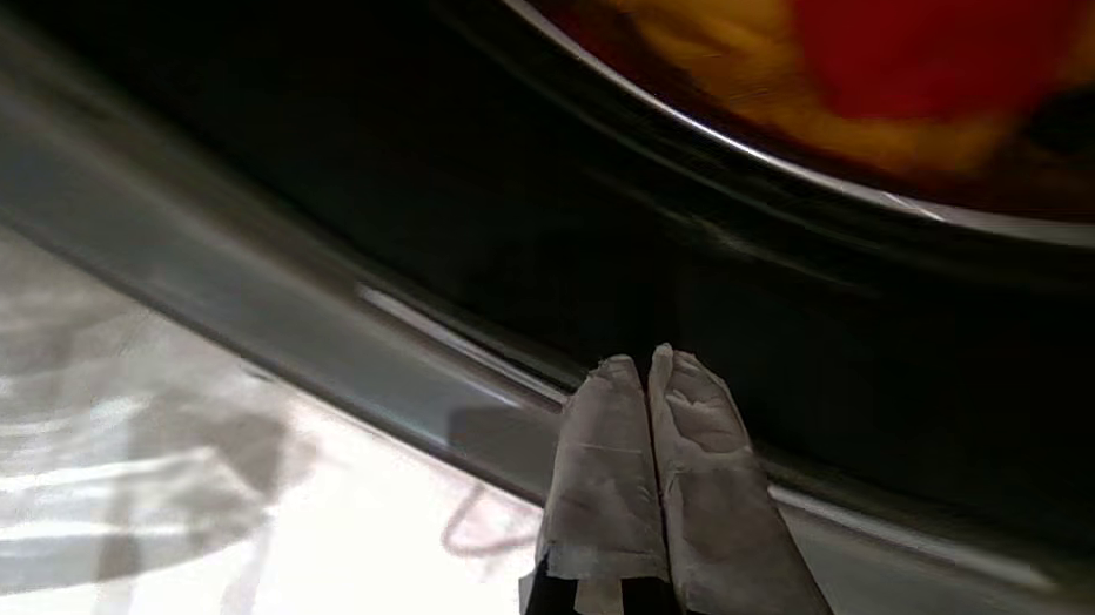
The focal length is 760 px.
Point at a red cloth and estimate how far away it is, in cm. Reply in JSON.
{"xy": [921, 48], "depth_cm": 25.9}
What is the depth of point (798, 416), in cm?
21.2
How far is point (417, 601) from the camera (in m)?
0.57
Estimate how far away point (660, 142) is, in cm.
24.5
